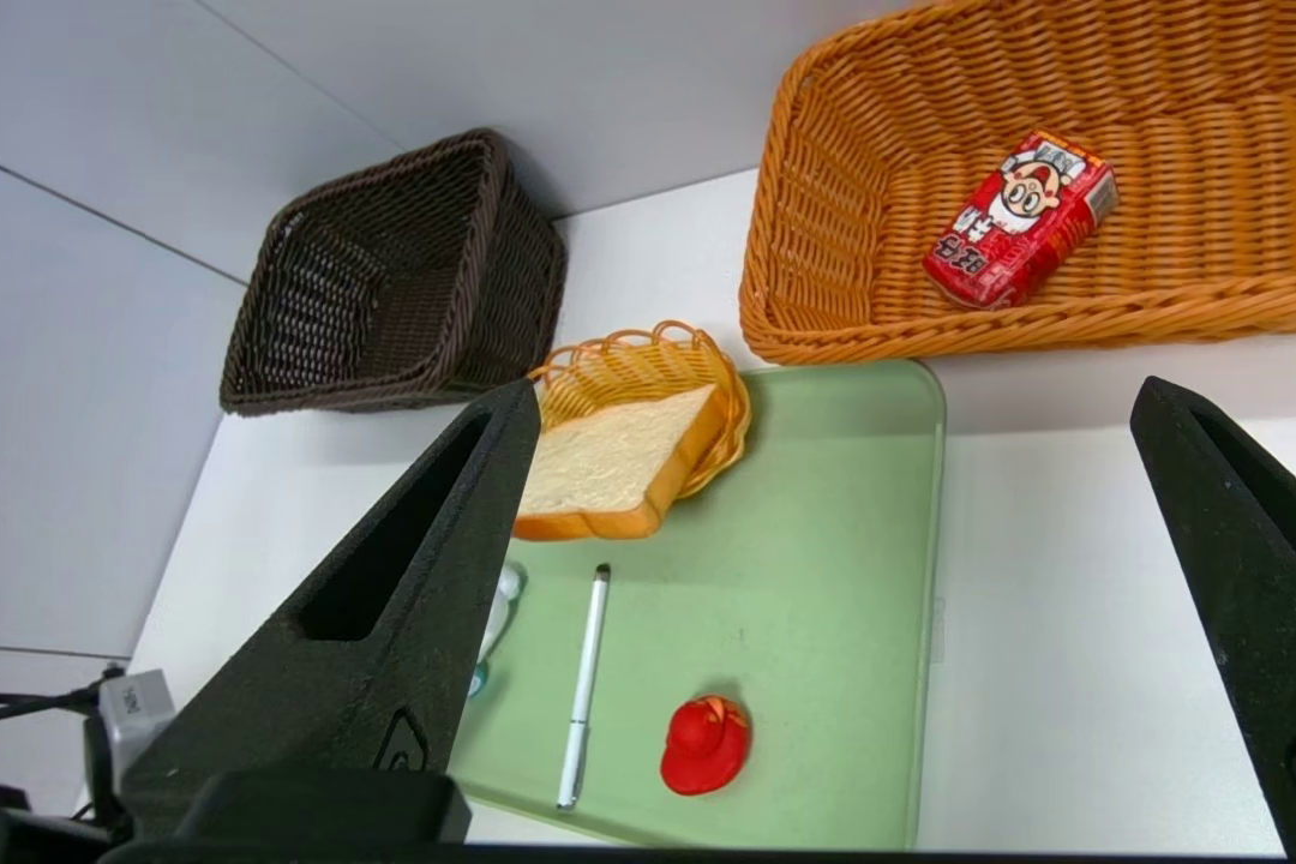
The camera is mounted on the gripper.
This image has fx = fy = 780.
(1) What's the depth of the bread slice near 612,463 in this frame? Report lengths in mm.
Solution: The bread slice near 612,463 lies at roughly 417 mm from the camera.
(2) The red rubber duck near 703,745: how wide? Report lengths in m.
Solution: The real-world width of the red rubber duck near 703,745 is close to 0.041 m.
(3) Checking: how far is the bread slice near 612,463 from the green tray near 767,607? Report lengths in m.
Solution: The Euclidean distance from the bread slice near 612,463 to the green tray near 767,607 measures 0.113 m.
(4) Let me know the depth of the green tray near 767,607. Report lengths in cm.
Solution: In camera coordinates, the green tray near 767,607 has a depth of 41.9 cm.
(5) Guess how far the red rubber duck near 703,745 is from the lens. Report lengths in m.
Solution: The z-distance from the camera to the red rubber duck near 703,745 is 0.371 m.
